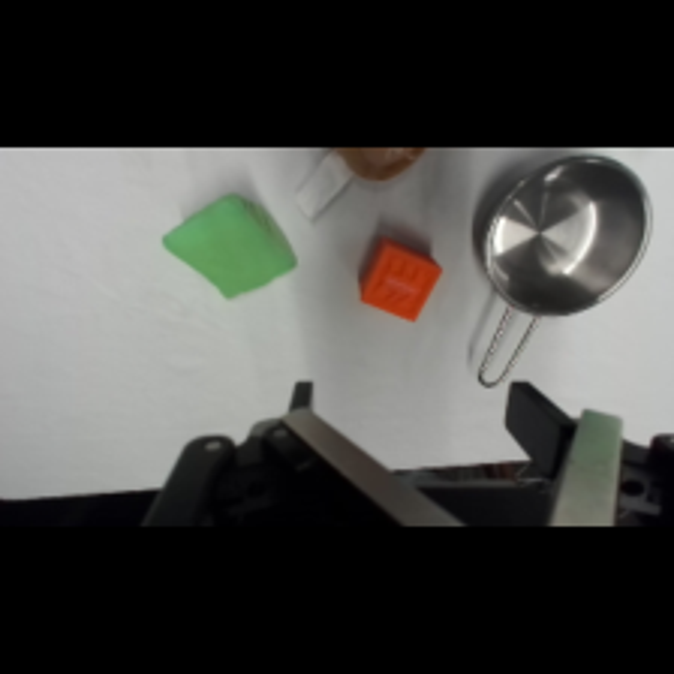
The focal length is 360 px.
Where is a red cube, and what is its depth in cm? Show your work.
Pixel: (398, 278)
Edges: (368, 266), (427, 295)
Size in pixels = sqrt((427 - 368)**2 + (295 - 266)**2) = 66 px
Physical size ~ 6.1 cm
Depth = focal length * physical size / size in pixels = 360 * 6.1 / 66 = 33.3 cm
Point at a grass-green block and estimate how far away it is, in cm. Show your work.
Pixel: (230, 245)
Edges: (202, 210), (260, 288)
Size in pixels = sqrt((260 - 202)**2 + (288 - 210)**2) = 97 px
Physical size ~ 9.4 cm
Depth = focal length * physical size / size in pixels = 360 * 9.4 / 97 = 34.9 cm
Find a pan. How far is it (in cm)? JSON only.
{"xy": [564, 230], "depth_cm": 35.0}
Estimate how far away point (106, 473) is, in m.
0.503
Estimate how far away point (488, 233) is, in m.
0.313
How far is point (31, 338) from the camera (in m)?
0.422
